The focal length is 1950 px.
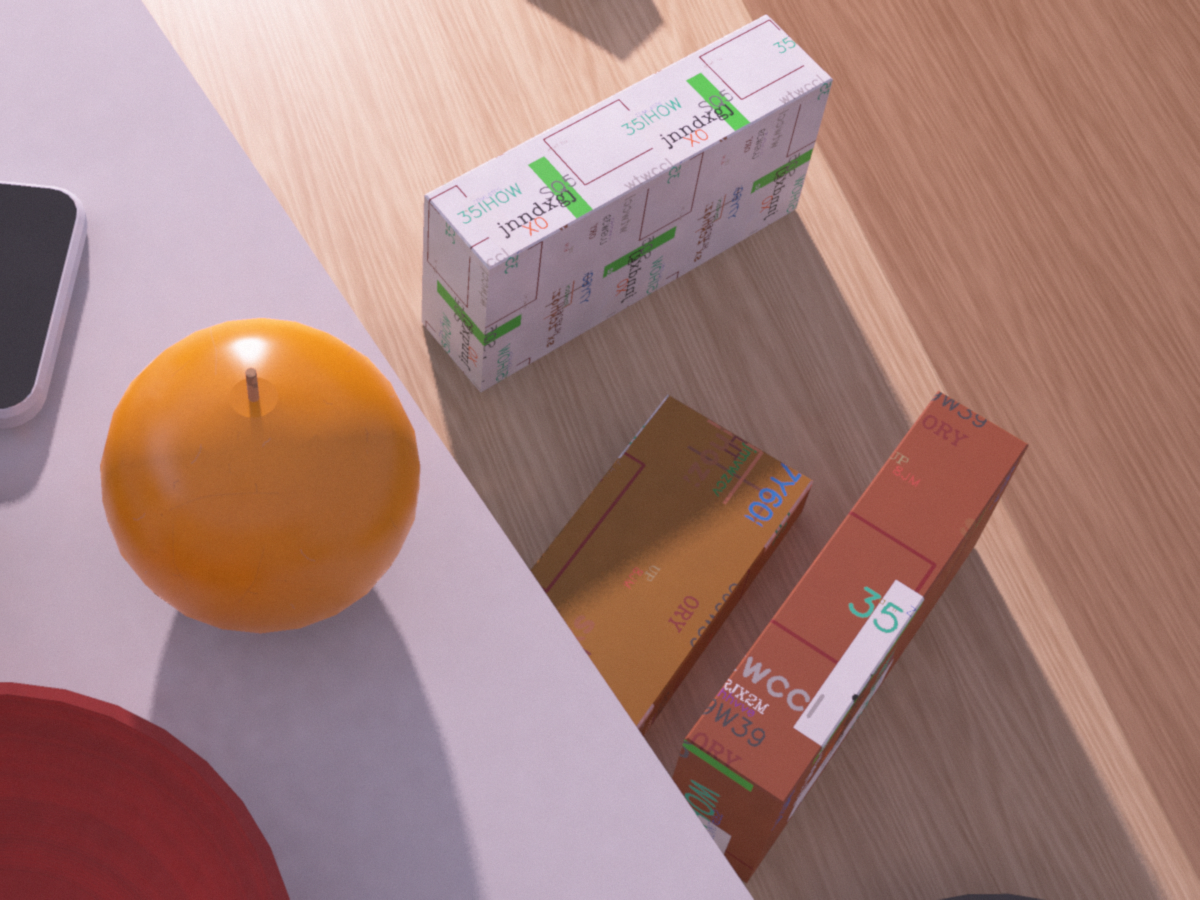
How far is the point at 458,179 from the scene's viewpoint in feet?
2.45

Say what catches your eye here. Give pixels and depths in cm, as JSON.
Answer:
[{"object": "box", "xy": [618, 200], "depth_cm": 75.2}]

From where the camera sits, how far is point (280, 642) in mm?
485

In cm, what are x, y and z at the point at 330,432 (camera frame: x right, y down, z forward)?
(-6.1, -0.4, 44.1)

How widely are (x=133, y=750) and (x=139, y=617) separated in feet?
0.18

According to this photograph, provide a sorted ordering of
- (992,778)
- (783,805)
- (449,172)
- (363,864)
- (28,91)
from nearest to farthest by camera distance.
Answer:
(363,864)
(28,91)
(783,805)
(992,778)
(449,172)

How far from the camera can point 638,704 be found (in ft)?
2.32

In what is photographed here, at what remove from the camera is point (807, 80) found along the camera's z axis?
2.592ft

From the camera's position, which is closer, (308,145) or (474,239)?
(474,239)

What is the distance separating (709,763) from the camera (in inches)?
25.45

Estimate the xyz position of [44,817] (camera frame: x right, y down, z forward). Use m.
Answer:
(-0.127, 0.084, 0.446)

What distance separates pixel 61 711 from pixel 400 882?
8.8 centimetres

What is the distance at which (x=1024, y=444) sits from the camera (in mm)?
716

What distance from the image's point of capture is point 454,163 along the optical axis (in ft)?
2.83

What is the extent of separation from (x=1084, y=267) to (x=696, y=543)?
1.15m

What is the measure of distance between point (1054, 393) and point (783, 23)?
0.47m

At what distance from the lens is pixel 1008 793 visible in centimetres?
73.0

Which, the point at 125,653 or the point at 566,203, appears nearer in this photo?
the point at 125,653
